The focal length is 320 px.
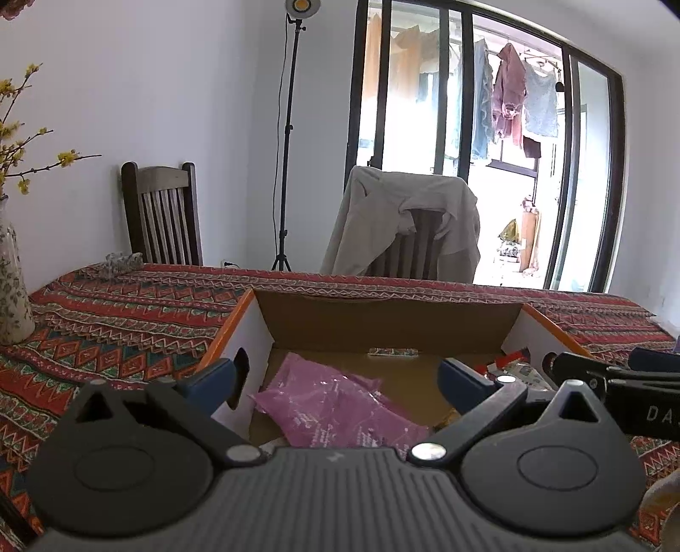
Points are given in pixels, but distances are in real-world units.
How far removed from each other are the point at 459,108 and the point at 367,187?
1.217 meters

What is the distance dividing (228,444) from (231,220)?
1.621m

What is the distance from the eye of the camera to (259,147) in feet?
5.444

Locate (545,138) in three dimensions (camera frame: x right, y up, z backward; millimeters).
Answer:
(2033, 1418, -2383)

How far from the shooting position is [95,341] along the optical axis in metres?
0.304

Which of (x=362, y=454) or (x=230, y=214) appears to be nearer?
(x=362, y=454)

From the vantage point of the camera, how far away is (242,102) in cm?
142.9

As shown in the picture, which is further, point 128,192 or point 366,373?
point 128,192

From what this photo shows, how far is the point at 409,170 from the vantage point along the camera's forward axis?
1909 mm

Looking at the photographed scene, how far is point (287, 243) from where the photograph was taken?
5.903 ft

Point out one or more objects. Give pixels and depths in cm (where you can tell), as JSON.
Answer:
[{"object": "cardboard box", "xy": [382, 314], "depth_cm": 33.8}, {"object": "dark slatted chair", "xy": [164, 214], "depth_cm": 82.4}, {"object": "counter", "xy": [128, 314], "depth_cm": 38.0}, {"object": "lamp tripod", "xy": [286, 144], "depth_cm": 150.7}, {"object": "floral vase", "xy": [10, 280]}, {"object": "beige jacket", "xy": [403, 225], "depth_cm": 109.9}]

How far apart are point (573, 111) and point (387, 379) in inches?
100.55

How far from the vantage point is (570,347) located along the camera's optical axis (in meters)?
0.247

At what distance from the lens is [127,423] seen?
0.195 feet

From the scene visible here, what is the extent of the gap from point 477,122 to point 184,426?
8.670ft

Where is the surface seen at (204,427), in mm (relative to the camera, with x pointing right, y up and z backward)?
(-32, -35, -66)

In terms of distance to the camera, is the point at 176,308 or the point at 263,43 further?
the point at 263,43

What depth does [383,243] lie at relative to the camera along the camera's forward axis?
111.3cm
